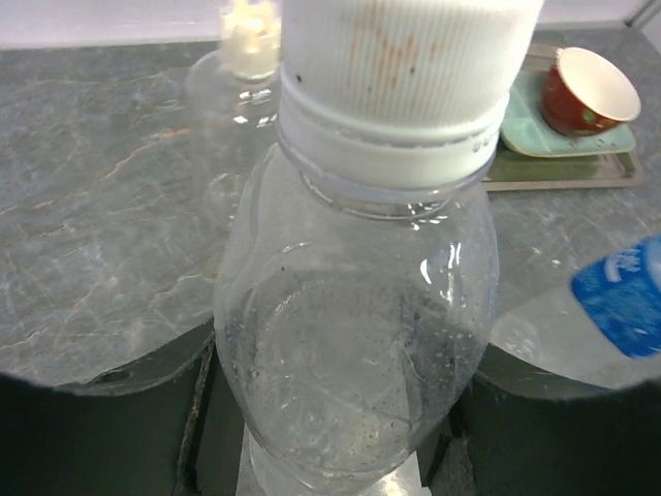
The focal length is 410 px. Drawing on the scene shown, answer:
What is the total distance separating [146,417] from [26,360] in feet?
0.929

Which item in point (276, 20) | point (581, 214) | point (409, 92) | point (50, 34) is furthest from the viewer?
point (581, 214)

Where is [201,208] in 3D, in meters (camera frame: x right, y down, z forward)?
(-0.118, -0.037, 0.354)

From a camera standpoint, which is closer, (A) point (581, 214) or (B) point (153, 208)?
(B) point (153, 208)

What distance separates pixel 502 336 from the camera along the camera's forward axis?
382mm

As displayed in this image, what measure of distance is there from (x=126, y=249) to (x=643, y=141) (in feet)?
2.279

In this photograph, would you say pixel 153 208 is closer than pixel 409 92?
No

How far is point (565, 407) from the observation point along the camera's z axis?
0.167ft

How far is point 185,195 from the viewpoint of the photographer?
35.6 centimetres

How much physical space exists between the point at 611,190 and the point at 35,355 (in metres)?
0.633

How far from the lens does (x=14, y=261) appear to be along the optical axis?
0.297 meters

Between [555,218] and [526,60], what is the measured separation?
0.280 metres

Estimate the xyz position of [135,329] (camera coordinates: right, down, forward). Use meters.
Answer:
(-0.150, 0.059, 0.300)

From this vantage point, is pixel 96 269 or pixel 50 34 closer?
pixel 96 269

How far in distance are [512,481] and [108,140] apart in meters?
0.398

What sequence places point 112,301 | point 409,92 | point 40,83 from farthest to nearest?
point 40,83
point 112,301
point 409,92

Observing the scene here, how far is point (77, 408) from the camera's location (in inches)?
1.87

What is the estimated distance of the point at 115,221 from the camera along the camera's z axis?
0.330 m

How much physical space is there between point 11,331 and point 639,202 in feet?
2.239

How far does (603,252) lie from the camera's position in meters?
0.467

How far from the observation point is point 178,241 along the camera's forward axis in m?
0.337

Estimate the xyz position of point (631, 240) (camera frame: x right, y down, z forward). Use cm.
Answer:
(36.2, -1.2, 49.0)

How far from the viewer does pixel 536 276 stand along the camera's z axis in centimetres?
42.5
